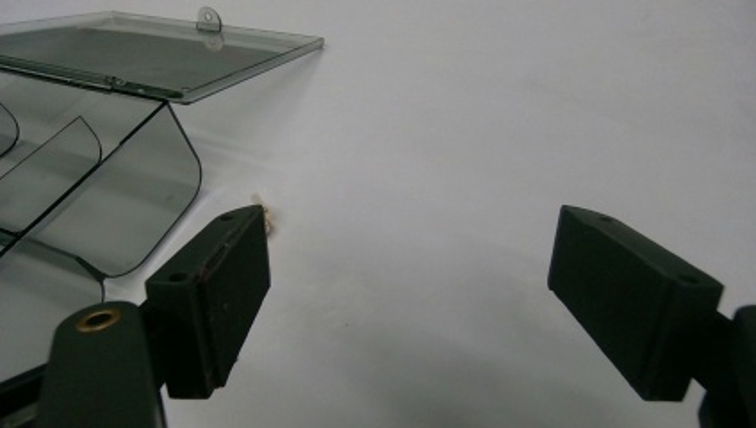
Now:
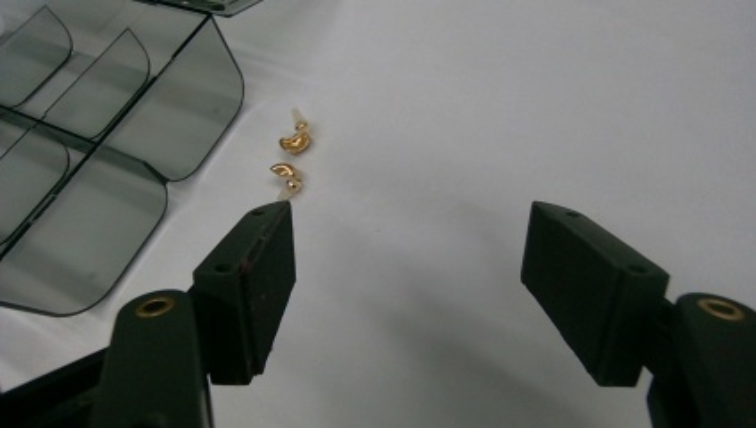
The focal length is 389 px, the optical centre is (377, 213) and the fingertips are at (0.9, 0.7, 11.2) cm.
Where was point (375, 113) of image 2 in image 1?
[341, 197]
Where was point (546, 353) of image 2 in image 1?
out of view
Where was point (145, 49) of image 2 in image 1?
[97, 137]
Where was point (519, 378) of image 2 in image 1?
out of view
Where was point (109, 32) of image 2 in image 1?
[61, 121]
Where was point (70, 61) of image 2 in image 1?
[13, 150]
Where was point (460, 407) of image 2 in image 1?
out of view
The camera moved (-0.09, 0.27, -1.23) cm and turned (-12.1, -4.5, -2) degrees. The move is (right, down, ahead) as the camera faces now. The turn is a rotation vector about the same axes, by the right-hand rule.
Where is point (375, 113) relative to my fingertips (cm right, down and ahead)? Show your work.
Match in image 1: (341, 197)
Lens distortion: small
With the camera's turn undone = (341, 197) rotated by (12.1, 4.5, 2) degrees = (373, 112)
Shift in x = 373 − 375 = -2 px, too small to triangulate
Estimated depth ≈ 17.4 cm
Right of the camera = (x − centre x) × depth ÷ focal length = (375 − 377) × 17.4 ÷ 389 = -0.1 cm
Down from the camera = (y − centre y) × depth ÷ focal length = (113 − 213) × 17.4 ÷ 389 = -4.5 cm
From the fingertips = (right, down, depth) − fingertips = (-0.1, -4.5, 17.4) − (0.9, 0.7, 11.2) = (-1.0, -5.2, 6.2) cm
Between the fingers? no
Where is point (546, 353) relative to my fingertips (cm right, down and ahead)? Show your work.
Match in image 1: out of view, so can't triangulate
Estimated depth ≈ 12.4 cm
Right of the camera = (x − centre x) × depth ÷ focal length = (546 − 377) × 12.4 ÷ 389 = 5.4 cm
Down from the camera = (y − centre y) × depth ÷ focal length = (353 − 213) × 12.4 ÷ 389 = 4.5 cm
From the fingertips = (right, down, depth) − fingertips = (5.4, 4.5, 12.4) − (0.9, 0.7, 11.2) = (4.5, 3.8, 1.2) cm
Between the fingers? no
